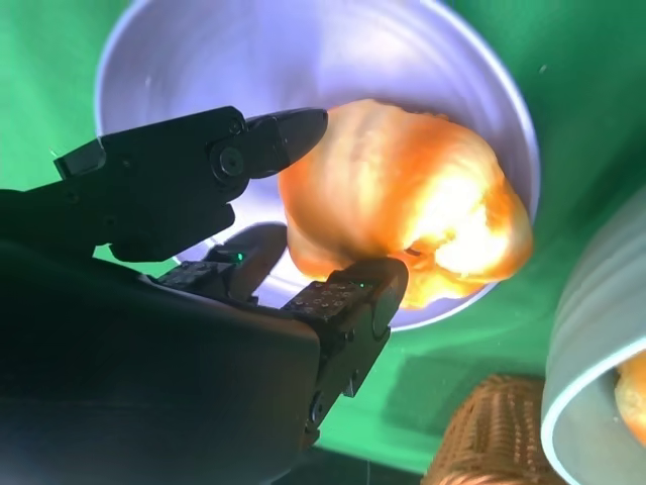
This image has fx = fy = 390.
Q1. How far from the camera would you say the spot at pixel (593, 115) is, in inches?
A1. 5.4 in

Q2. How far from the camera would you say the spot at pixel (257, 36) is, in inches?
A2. 5.4 in

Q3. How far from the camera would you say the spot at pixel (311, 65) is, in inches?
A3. 5.6 in

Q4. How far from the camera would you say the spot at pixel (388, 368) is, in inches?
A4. 11.5 in

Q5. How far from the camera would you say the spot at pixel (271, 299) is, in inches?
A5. 10.1 in

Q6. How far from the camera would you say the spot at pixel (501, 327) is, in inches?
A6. 9.0 in

